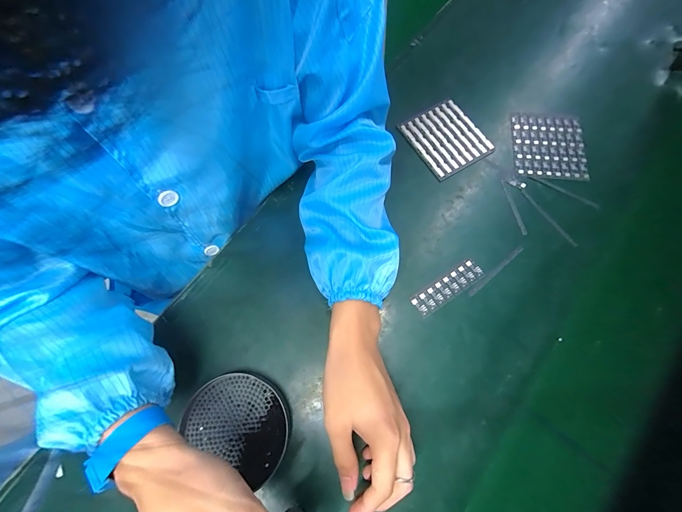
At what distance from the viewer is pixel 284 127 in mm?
318

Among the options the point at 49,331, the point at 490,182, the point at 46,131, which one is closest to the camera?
the point at 46,131

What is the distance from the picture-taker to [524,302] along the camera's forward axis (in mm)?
352

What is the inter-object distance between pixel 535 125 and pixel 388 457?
1.541 ft

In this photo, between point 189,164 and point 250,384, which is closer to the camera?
point 189,164

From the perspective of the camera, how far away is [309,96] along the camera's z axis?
0.975 feet

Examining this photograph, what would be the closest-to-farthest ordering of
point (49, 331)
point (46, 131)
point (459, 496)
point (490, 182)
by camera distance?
point (46, 131), point (49, 331), point (459, 496), point (490, 182)

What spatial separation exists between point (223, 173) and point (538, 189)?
39.6cm

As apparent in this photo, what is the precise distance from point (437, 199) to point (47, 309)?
1.428 ft

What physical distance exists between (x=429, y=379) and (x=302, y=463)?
0.164m

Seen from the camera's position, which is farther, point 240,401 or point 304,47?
point 240,401

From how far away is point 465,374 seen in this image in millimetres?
328

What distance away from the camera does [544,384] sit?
32.3 cm

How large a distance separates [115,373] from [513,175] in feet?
1.632

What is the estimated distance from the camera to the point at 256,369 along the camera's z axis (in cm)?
34.3

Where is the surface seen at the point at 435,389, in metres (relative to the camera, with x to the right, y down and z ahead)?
(0.106, 0.149, 0.323)

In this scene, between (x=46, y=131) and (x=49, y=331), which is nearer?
(x=46, y=131)

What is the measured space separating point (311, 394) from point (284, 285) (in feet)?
0.433

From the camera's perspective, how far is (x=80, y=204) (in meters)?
0.273

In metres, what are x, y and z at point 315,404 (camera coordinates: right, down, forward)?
(-0.029, 0.166, 0.323)

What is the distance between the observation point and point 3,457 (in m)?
0.506

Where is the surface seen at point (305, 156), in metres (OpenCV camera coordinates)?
(-0.045, -0.126, 0.365)

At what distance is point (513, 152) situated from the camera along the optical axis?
16.25 inches
